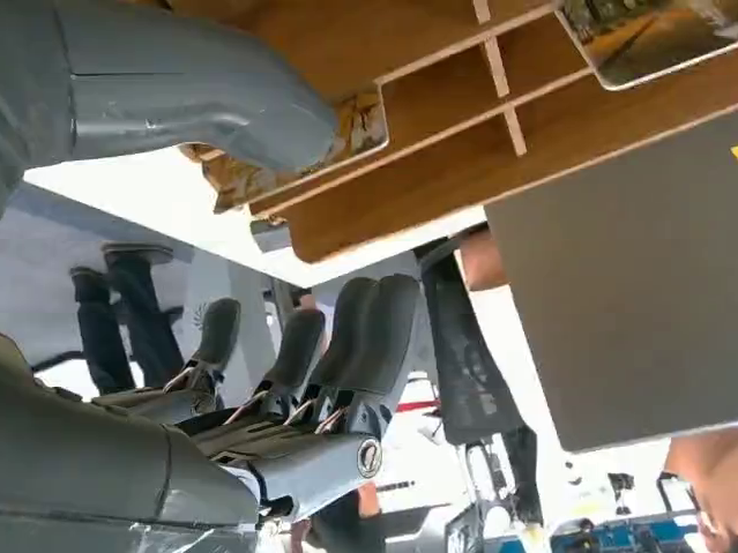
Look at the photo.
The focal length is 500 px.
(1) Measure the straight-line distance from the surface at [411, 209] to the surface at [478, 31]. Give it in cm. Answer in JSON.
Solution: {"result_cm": 7.1}
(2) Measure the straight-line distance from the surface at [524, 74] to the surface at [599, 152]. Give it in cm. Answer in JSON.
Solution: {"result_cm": 3.8}
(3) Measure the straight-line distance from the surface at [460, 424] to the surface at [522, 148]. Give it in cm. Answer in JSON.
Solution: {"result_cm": 77.6}
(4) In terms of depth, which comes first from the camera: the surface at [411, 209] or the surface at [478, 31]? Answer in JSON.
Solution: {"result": "surface at [478, 31]"}
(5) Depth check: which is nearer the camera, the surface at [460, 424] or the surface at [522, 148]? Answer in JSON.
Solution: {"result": "surface at [522, 148]"}
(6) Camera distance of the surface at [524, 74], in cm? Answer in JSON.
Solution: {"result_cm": 17.5}
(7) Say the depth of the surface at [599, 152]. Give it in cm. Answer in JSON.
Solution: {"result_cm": 17.9}
